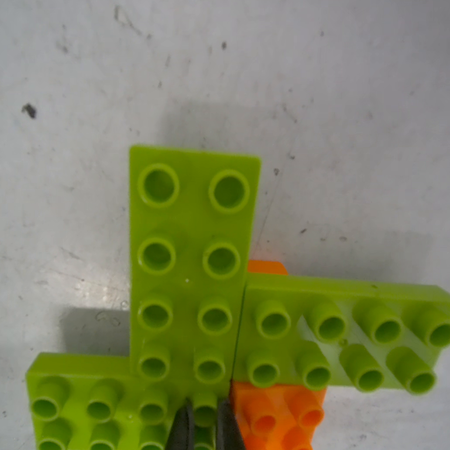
how far to strafe and how far to raise or lower to aim at the green blade seen at (88,415)
Give it in m.
0.037 to the left; 0.007 up

Find the distance between the green blade seen at (88,415) and the camera. Give it in m. Leave out the unit.
0.090

